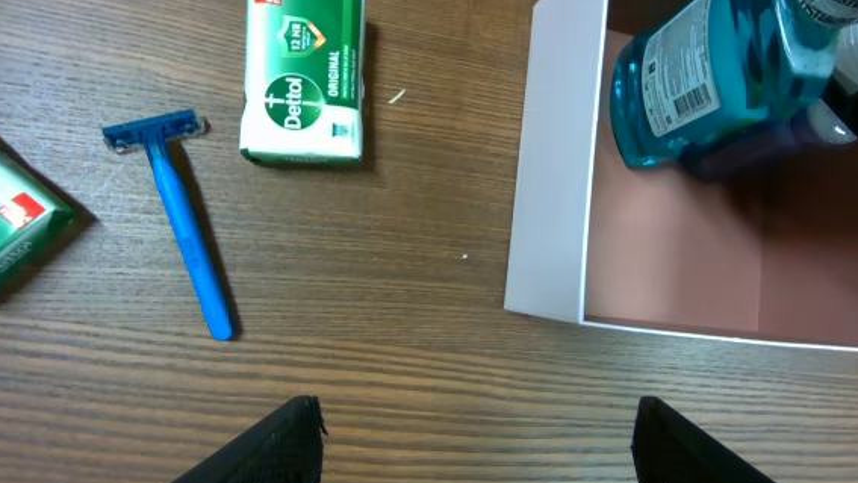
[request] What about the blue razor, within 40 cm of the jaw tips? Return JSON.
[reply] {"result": true}
